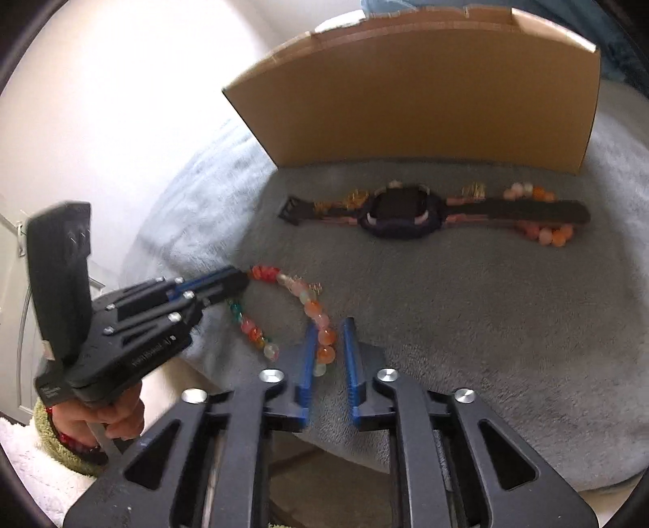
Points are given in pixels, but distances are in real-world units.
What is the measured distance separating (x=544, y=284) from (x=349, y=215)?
145 millimetres

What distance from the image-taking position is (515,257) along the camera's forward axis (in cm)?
12.3

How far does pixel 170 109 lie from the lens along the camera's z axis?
0.96 meters

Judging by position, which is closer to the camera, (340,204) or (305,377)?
(305,377)

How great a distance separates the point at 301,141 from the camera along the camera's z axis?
0.657 feet

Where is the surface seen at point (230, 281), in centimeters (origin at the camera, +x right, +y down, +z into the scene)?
(-7.7, 1.1, 18.0)

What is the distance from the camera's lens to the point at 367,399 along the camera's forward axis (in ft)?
0.24

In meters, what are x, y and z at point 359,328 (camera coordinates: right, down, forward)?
(0.017, 0.035, 0.143)

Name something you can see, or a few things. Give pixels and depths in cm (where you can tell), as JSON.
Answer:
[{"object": "open cardboard box", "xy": [426, 106], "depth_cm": 13.2}, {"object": "black watch", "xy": [400, 213], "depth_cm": 15.7}, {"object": "white wall", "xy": [102, 102]}]

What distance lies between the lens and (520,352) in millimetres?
97

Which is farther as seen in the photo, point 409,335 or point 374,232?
point 374,232

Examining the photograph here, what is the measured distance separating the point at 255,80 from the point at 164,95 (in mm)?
1392

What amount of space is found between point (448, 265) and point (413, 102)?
0.359ft

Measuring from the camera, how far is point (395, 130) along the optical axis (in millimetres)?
161

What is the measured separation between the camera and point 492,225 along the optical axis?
13.7cm

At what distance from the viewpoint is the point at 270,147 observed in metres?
0.22

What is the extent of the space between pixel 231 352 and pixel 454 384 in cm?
15.3

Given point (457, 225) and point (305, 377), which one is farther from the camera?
point (457, 225)
